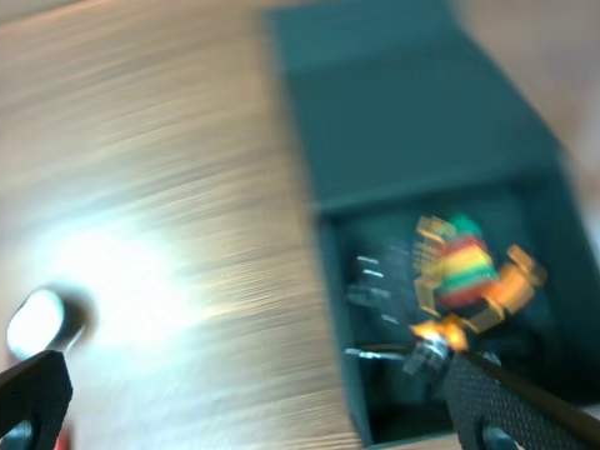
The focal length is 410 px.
depth reading for the point at (305,393) - 37.6 cm
depth order the point at (194,279) vs the point at (359,173) - farther - the point at (194,279)
lens-to-point at (309,349) distance - 38.2 cm
Euclidean distance the point at (309,349) to the point at (450,58) - 30.5 cm
